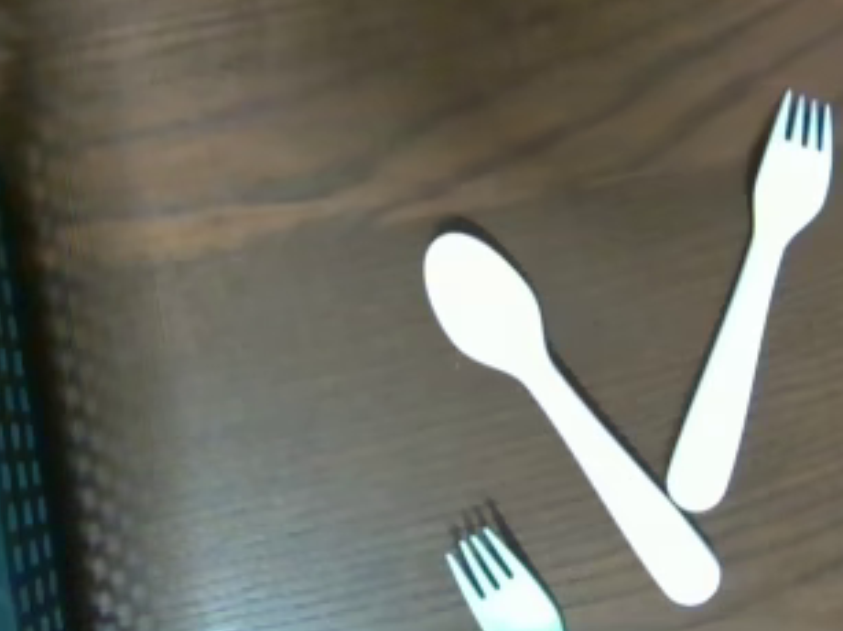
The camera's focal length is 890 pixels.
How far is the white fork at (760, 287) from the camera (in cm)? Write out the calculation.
Real size ≈ 15.8 cm
Endpoints: (694, 508), (816, 101)
Apparent size = √((816 − 694)² + (508 − 101)²) = 425 px
Distance = focal length × real size ÷ apparent size = 890 × 15.8 ÷ 425 = 33.1 cm
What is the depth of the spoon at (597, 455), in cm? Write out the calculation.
Real size ≈ 16.0 cm
Endpoints: (435, 239), (705, 599)
Apparent size = √((705 − 435)² + (599 − 239)²) = 450 px
Distance = focal length × real size ÷ apparent size = 890 × 16.0 ÷ 450 = 31.6 cm
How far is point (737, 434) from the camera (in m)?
0.321
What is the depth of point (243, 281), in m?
0.320
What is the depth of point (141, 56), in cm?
32.1
